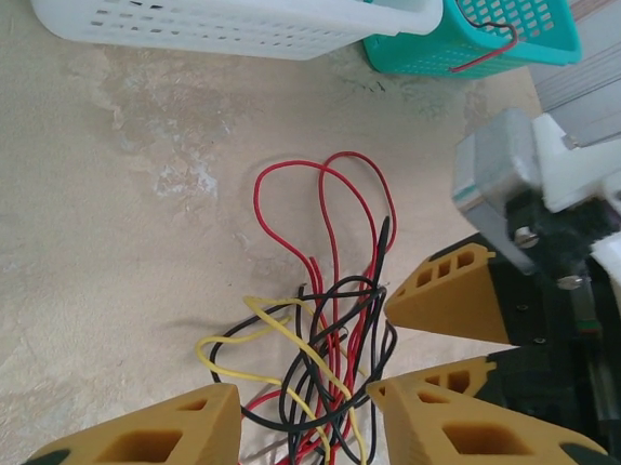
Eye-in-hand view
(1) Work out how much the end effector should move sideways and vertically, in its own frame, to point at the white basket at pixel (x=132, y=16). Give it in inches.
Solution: 3.4 in left; 3.2 in up
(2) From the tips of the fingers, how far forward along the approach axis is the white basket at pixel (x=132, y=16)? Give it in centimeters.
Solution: about 16.3 cm
